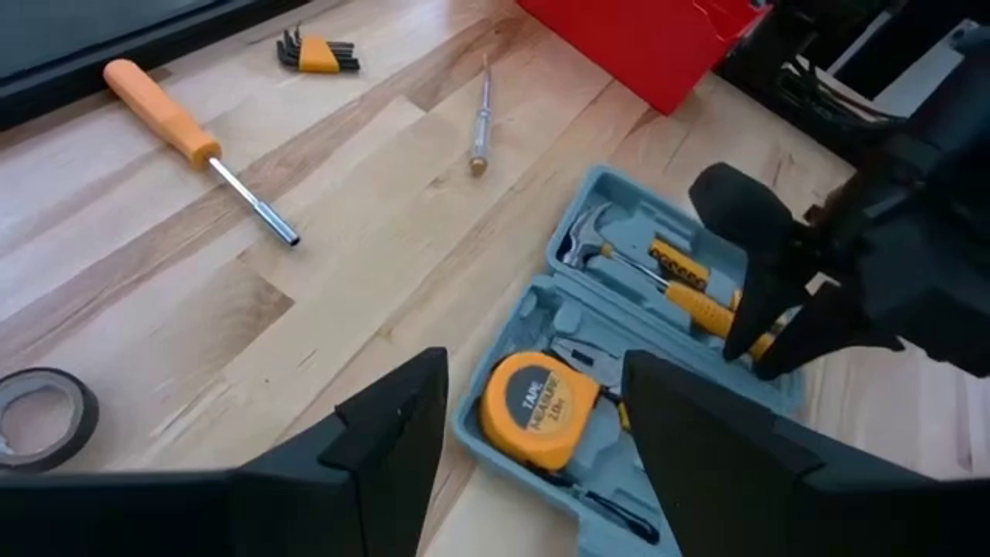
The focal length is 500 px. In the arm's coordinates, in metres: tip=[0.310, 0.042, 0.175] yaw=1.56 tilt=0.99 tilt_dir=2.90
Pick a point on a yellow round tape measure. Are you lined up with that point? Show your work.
Yellow round tape measure: at (539, 406)
Spot straight below the gripper: (406, 513)
Gap right in the picture ≈ 0.062 m
Gap up in the picture ≈ 0.053 m
Picture right, in the arm's axes = (cos(yaw), sin(yaw)) = (cos(1.56), sin(1.56)) = (0.011, 1.000)
Picture up, in the arm's axes = (-sin(yaw), cos(yaw)) = (-1.000, 0.011)
Move = gap right × picture right + gap up × picture up = 0.062 × (0.011, 1.000) + 0.053 × (-1.000, 0.011) = (-0.052, 0.063) m
Target = tip + move = (0.310, 0.042) + (-0.052, 0.063) = (0.258, 0.105) m
Length of the move = √((-0.052)² + 0.063²) = 0.082 m
Lined up (within 0.02 m)? 0.082 ≥ 0.02, so no
